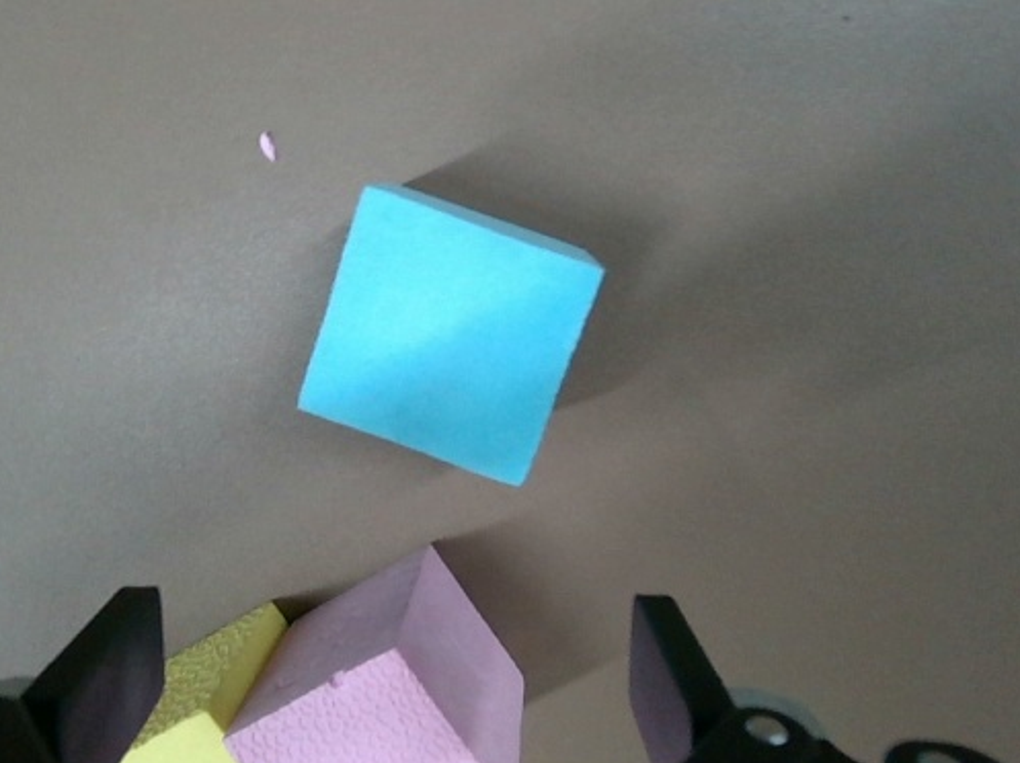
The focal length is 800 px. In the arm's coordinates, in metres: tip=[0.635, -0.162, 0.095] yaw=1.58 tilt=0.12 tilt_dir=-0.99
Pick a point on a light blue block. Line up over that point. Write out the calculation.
Light blue block: at (456, 306)
Where the gripper would land: (447, 475)
Error right in the picture ≈ 0.010 m
Error up in the picture ≈ 0.064 m
Picture right, in the arm's axes = (cos(yaw), sin(yaw)) = (cos(1.58), sin(1.58)) = (-0.009, 1.000)
Picture up, in the arm's axes = (-sin(yaw), cos(yaw)) = (-1.000, -0.009)
Move = error right · picture right + error up · picture up = 0.010 · (-0.009, 1.000) + 0.064 · (-1.000, -0.009) = (-0.064, 0.009) m
Target = tip + move = (0.635, -0.162) + (-0.064, 0.009) = (0.571, -0.153) m
Length of the move = √((-0.064)² + 0.009²) = 0.065 m
Already lined up (within 0.02 m)? 0.065 ≥ 0.02, so no
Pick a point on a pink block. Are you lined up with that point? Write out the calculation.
Pink block: at (384, 710)
Where the gripper would land: (447, 475)
Error right in the picture ≈ -0.011 m
Error up in the picture ≈ -0.045 m
Picture right, in the arm's axes = (cos(yaw), sin(yaw)) = (cos(1.58), sin(1.58)) = (-0.009, 1.000)
Picture up, in the arm's axes = (-sin(yaw), cos(yaw)) = (-1.000, -0.009)
Move = error right · picture right + error up · picture up = -0.011 · (-0.009, 1.000) + (-0.045) · (-1.000, -0.009) = (0.045, -0.011) m
Target = tip + move = (0.635, -0.162) + (0.045, -0.011) = (0.680, -0.173) m
Length of the move = √(0.045² + (-0.011)²) = 0.046 m
Lined up (within 0.02 m)? 0.046 ≥ 0.02, so no
